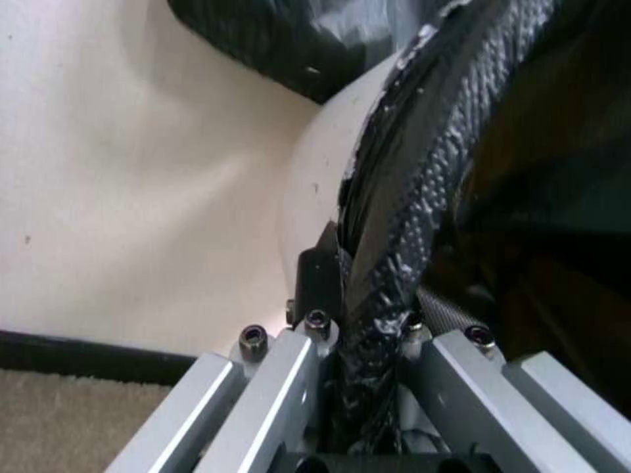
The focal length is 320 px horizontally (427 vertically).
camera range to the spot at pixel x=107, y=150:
304 millimeters
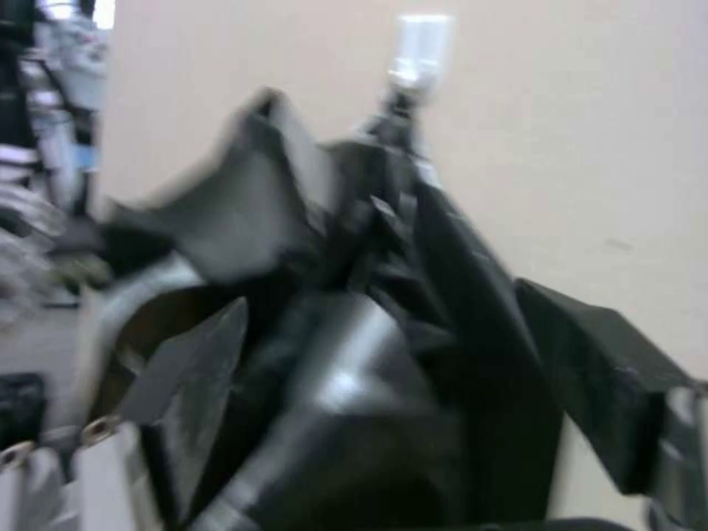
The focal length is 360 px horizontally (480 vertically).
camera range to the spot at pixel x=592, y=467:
241 millimeters
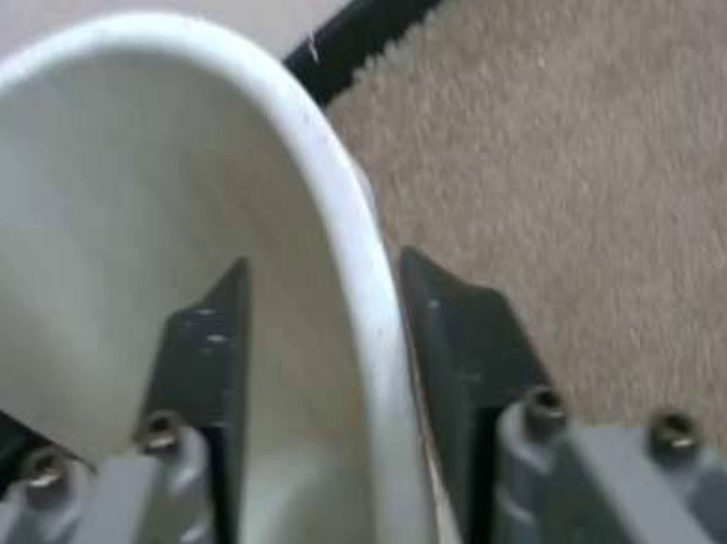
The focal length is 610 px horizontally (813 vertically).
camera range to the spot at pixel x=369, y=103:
470 millimeters
